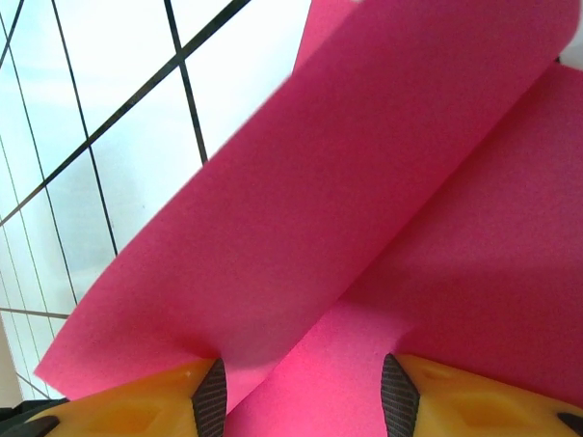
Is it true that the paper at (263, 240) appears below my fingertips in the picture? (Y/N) N
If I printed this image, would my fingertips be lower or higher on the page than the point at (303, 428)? higher
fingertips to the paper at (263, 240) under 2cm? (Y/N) N
